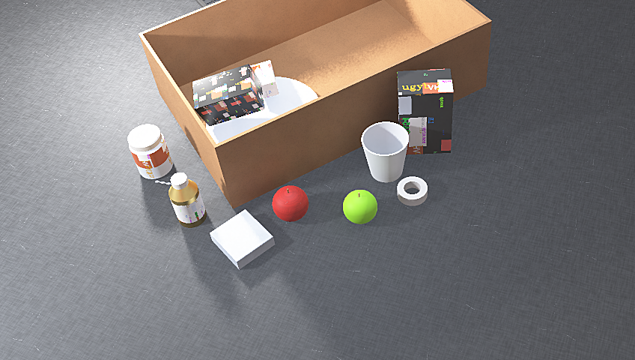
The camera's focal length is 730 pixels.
Question: Camera-to-bottle at 186,201 range in meters?
Answer: 1.33

Question: Nearer to camera: the spot at pixel 237,16, or the spot at pixel 9,356?
Answer: spot at pixel 9,356

Question: How far does the box at 242,238 lie from the point of view of this shot in meters?
Answer: 1.32

Question: Estimate the extra distance from the camera to the spot at pixel 269,13 compared with the spot at pixel 547,206. [meters]
Answer: 0.32

Question: What's the distance to the cup at 386,144 from the camera position in meters?
Answer: 1.42

Question: What depth does the camera see the spot at pixel 241,119 at in meters?
Answer: 1.56

Question: For this image, determine the depth of the spot at pixel 280,150. [meters]
Answer: 1.37

